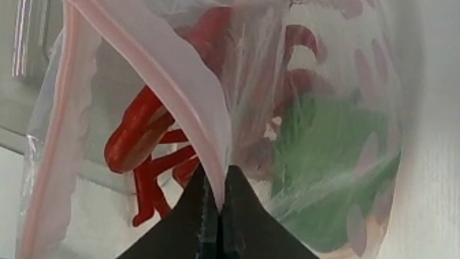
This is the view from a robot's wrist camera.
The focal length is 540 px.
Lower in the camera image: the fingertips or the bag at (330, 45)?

the fingertips

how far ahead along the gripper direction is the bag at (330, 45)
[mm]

213 mm

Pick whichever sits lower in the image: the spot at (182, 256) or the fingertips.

the spot at (182, 256)

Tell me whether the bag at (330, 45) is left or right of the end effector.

right

